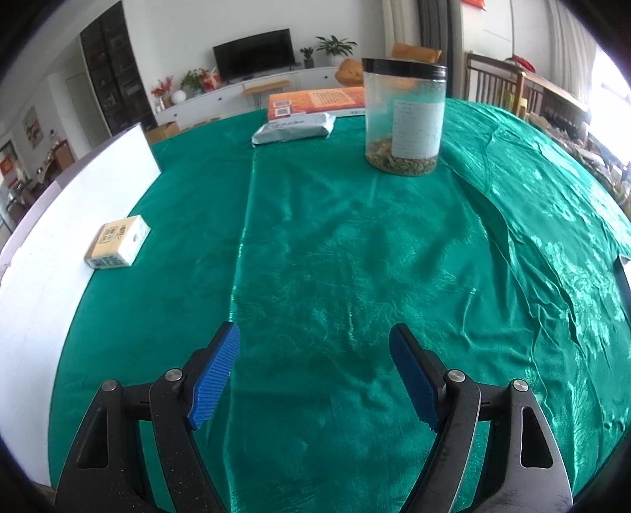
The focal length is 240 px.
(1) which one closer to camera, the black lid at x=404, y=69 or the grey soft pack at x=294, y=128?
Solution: the black lid
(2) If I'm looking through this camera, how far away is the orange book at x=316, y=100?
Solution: about 38.7 cm
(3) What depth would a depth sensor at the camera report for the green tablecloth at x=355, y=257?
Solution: about 16.7 cm
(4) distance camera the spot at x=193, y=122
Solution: about 228.7 cm
